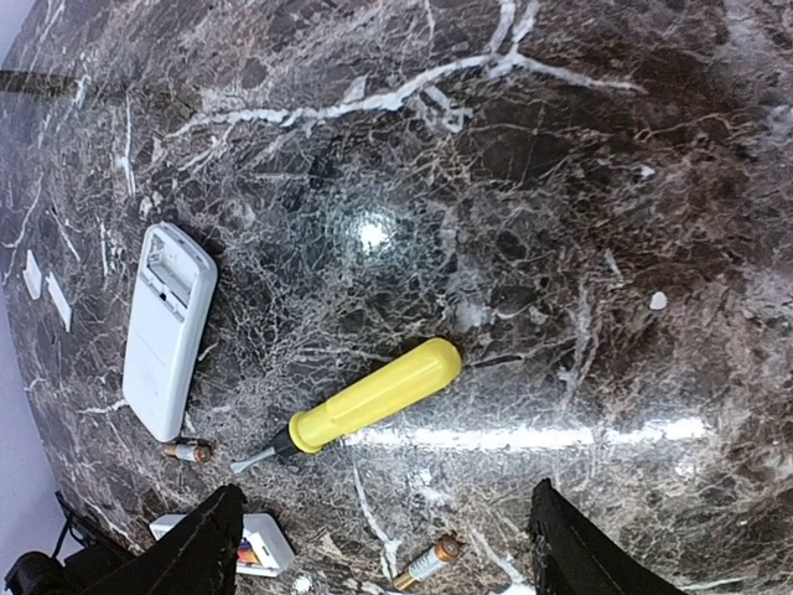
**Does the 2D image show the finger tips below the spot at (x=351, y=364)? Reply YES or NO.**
YES.

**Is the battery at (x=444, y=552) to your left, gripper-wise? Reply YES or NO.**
NO.

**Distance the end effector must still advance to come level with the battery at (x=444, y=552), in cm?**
3.4 cm.

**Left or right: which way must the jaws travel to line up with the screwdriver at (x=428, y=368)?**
Right.

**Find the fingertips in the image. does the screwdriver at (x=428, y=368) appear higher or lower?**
Higher.

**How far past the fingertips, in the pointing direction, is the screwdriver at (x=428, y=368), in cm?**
5.5 cm.

